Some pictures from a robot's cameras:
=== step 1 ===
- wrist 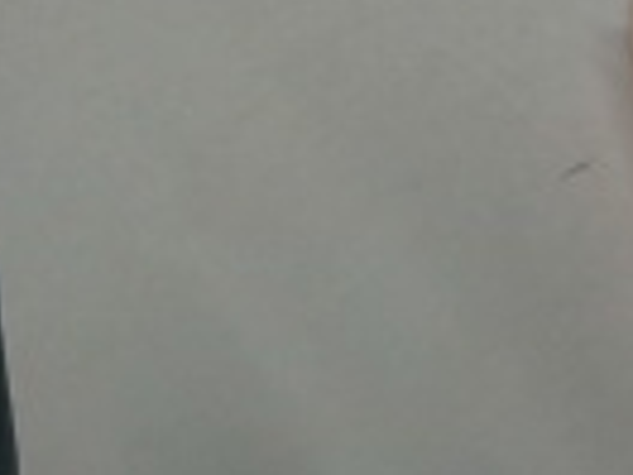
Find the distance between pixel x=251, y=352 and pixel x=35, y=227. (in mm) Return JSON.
{"value_mm": 46}
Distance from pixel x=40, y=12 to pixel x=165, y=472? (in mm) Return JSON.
{"value_mm": 99}
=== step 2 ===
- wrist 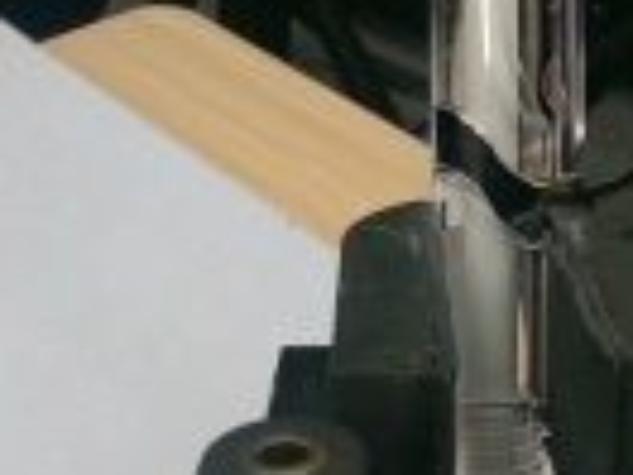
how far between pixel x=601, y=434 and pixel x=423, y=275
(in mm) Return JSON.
{"value_mm": 21}
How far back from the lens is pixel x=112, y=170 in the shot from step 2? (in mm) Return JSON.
{"value_mm": 407}
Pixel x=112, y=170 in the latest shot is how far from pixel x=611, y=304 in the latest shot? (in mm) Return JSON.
{"value_mm": 341}
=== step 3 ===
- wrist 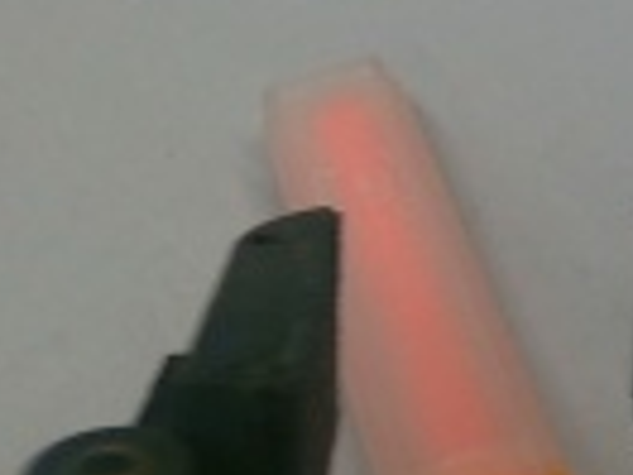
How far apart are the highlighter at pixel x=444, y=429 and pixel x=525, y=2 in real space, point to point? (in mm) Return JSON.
{"value_mm": 95}
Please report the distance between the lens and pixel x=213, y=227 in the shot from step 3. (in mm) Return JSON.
{"value_mm": 189}
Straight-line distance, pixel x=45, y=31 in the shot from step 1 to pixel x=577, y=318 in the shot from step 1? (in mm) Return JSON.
{"value_mm": 116}
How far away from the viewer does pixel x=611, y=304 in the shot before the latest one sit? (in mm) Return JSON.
{"value_mm": 83}
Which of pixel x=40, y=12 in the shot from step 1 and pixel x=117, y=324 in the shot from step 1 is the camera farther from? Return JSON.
{"value": "pixel x=40, y=12 in the shot from step 1"}
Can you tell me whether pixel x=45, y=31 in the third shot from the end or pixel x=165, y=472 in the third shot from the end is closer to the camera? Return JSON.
{"value": "pixel x=165, y=472 in the third shot from the end"}
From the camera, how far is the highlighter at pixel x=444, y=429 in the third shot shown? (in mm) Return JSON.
{"value_mm": 151}
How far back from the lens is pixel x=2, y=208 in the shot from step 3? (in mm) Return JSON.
{"value_mm": 196}
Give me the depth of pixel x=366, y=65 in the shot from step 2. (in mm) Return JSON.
{"value_mm": 1479}
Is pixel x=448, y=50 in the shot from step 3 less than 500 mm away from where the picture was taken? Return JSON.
{"value": true}
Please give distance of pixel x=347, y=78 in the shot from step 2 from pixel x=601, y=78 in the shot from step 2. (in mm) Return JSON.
{"value_mm": 414}
